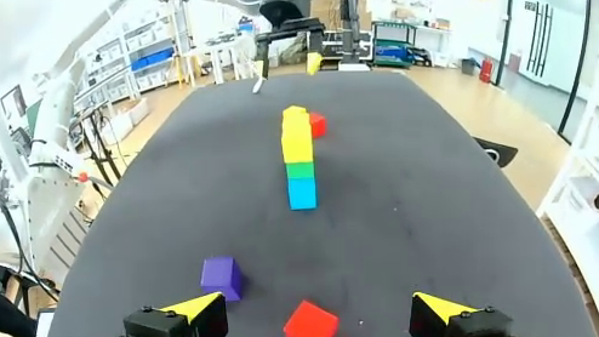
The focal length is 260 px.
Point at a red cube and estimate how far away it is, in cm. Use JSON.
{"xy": [311, 327], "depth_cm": 17.2}
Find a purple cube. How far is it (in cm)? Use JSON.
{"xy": [221, 276], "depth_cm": 20.1}
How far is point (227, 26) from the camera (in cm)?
332.0
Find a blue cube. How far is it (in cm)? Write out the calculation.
Location: (302, 196)
Edge pixels: (302, 178), (302, 209)
Span in pixels = 209 − 178 = 31 px
True span ≈ 3.6 cm
Distance from the camera = focal length × true span ÷ span in pixels = 260 × 3.6 ÷ 31 = 30.2 cm
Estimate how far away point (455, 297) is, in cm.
21.2
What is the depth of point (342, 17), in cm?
209.9
